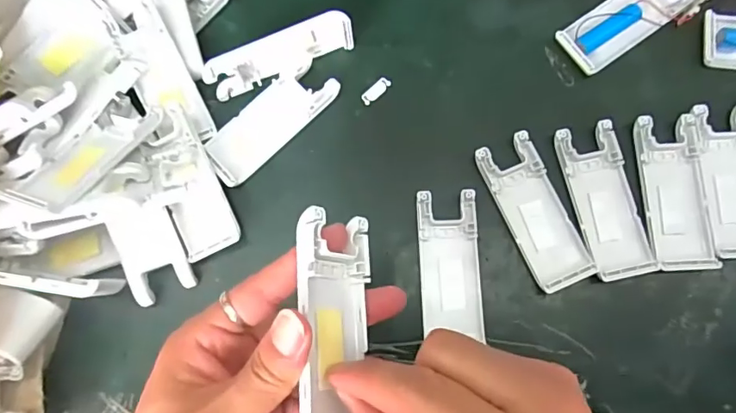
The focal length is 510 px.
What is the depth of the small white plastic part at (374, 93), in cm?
36.6
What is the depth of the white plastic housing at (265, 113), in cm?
36.1
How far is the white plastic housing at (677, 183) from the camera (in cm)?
33.7
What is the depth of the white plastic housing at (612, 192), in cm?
34.2
